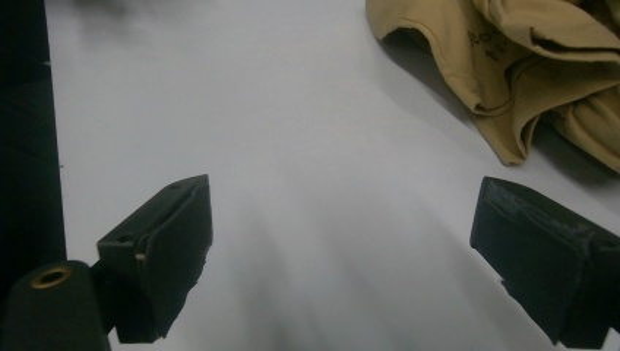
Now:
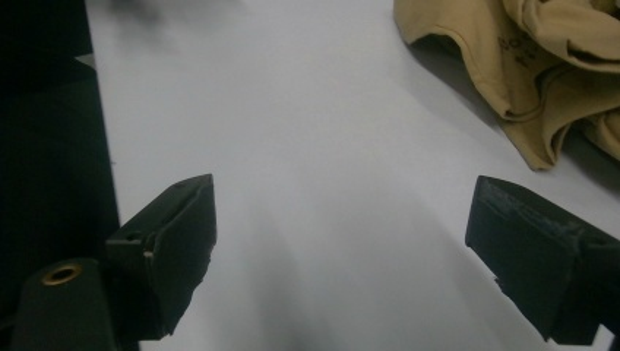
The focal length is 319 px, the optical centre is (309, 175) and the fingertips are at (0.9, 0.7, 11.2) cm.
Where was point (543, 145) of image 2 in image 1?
[513, 139]
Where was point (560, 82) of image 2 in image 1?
[528, 74]
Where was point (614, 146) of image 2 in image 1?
[583, 139]
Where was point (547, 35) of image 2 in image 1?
[512, 24]
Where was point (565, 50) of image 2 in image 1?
[528, 38]
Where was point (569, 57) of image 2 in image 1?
[533, 46]
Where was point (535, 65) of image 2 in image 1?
[505, 58]
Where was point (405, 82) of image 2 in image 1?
[377, 78]
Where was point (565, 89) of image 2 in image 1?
[533, 82]
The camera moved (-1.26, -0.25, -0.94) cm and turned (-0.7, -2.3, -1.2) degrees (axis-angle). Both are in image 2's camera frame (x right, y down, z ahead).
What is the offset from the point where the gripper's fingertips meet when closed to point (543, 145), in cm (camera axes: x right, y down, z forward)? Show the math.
Match in image 1: (513, 139)
Lens distortion: small
With the camera's turn undone = (513, 139) rotated by (0.7, 2.3, 1.2) degrees = (533, 139)
Shift in x = 533 − 543 = -10 px
Pixels from centre = 533 − 309 = 224 px
Depth = (focal length × move right − pixels from centre × move ahead) / shift = (319 × (-1.26) − 224 × (-0.94)) / (-10) = (-401.94 − (-210.56)) / (-10) = -191.38 / (-10) = 19.1 cm
Right of the camera = (x − centre x) × depth / focal length = (543 − 309) × 19.1 / 319 = 14.0 cm
Down from the camera = (y − centre y) × depth / focal length = (145 − 175) × 19.1 / 319 = -1.8 cm
From the fingertips = (right, down, depth) − fingertips = (14.0, -1.8, 19.1) − (0.9, 0.7, 11.2) = (13.1, -2.5, 7.9) cm
If I closed now, would that point be between the fingertips? no
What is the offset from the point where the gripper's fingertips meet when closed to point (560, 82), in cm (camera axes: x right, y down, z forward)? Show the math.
Match in image 1: (528, 74)
Lens distortion: small
With the camera's turn undone = (528, 74) rotated by (0.7, 2.3, 1.2) degrees = (551, 72)
Shift in y = 72 − 82 = -10 px
Pixels from centre = 72 − 175 = -103 px
Depth = (focal length × move down − pixels from centre × move ahead) / shift = (319 × (-0.25) − (-103) × (-0.94)) / (-10) = (-79.75 − 96.82) / (-10) = -176.57 / (-10) = 17.7 cm
Right of the camera ≈ 14.1 cm
Down from the camera ≈ -5.2 cm
From the fingertips = (right, down, depth) − fingertips = (14.1, -5.2, 17.7) − (0.9, 0.7, 11.2) = (13.2, -5.9, 6.5) cm
If I closed now, would that point be between the fingertips? no
